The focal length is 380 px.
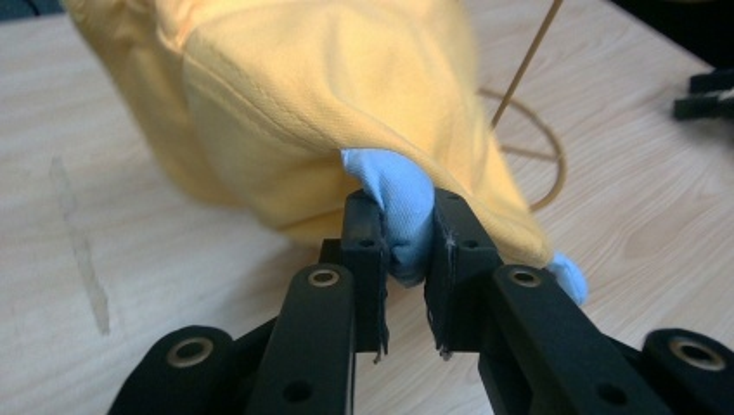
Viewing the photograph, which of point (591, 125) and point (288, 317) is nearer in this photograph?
point (288, 317)

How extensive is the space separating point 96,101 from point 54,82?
0.142 ft

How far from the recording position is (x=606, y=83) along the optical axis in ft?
1.453

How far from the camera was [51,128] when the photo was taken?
0.291 metres

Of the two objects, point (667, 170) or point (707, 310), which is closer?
point (707, 310)

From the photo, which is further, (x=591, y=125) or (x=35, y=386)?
(x=591, y=125)

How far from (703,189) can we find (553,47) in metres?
0.232

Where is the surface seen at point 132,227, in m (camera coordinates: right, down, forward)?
(-0.161, 0.013, 0.256)

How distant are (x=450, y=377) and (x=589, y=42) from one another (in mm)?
479

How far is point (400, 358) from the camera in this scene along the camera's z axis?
9.20 inches

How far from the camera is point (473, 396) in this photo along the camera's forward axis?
227 mm

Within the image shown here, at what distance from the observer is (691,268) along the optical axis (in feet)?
1.008

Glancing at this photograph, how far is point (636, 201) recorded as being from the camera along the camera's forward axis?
339mm

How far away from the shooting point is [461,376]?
0.232m

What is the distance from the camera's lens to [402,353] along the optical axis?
0.773 feet

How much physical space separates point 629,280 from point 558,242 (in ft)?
0.195

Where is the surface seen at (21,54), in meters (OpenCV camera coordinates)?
(-0.306, -0.136, 0.331)
